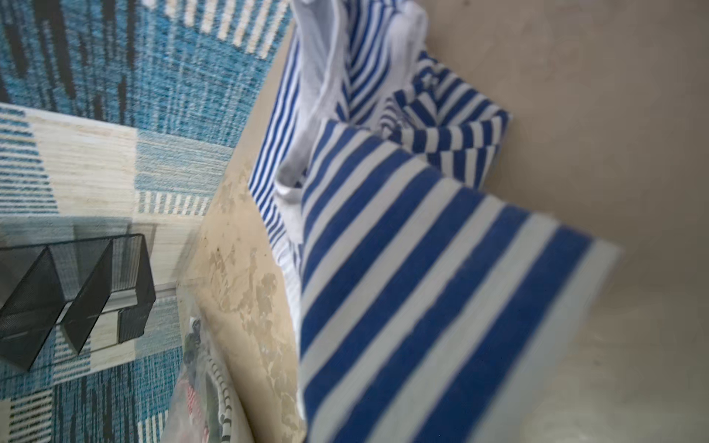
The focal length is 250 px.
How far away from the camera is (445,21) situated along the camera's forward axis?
0.13m

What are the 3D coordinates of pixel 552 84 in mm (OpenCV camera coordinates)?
(81, -50, 99)

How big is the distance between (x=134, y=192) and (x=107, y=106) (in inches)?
6.35

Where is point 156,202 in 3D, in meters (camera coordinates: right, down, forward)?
(-0.331, -0.027, 0.424)

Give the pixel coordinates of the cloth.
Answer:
[422, 268]

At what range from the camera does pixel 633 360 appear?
84 millimetres

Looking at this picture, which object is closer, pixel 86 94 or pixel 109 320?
pixel 86 94

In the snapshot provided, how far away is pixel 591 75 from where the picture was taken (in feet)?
0.30

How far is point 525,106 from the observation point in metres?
0.11

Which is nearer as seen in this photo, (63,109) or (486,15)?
(486,15)

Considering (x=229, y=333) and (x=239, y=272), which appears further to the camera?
(x=229, y=333)

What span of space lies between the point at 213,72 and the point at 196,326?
416 mm

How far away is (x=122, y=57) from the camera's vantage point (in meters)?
0.23

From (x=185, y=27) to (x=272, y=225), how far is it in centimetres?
18.4

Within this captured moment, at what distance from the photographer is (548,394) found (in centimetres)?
10.0

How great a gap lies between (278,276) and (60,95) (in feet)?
0.88

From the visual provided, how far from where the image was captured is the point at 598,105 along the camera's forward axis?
90mm

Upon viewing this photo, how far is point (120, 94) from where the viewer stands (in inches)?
10.15
